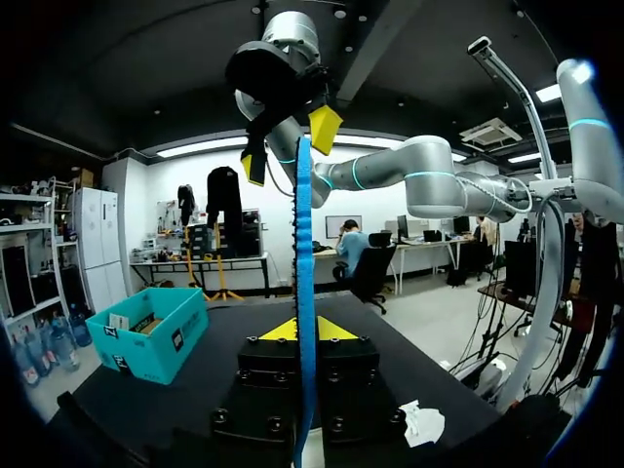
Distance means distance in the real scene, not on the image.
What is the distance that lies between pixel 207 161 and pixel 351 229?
264.2 centimetres

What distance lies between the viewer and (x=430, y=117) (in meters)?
3.044

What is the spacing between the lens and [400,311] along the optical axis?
235.1 centimetres

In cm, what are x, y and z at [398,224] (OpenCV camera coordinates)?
(147.3, -24.1, 323.0)

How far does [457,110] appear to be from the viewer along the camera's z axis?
8.584ft

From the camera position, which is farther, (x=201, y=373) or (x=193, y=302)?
(x=193, y=302)

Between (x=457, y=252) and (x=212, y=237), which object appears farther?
(x=457, y=252)

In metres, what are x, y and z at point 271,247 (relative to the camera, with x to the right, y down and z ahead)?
(-0.616, 0.128, 3.234)

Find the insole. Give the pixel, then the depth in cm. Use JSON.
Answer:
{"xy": [304, 254], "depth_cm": 6.7}

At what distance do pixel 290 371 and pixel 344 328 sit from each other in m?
0.685

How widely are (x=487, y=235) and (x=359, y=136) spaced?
9.488 feet

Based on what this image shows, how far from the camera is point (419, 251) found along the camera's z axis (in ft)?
11.895

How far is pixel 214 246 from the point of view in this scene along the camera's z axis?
268.9 cm

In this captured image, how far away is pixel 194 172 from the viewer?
3.023 metres

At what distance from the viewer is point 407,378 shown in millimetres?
369

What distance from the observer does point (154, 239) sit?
2.828 meters

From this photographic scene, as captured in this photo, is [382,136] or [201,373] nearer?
[201,373]

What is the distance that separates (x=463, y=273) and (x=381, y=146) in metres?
2.698
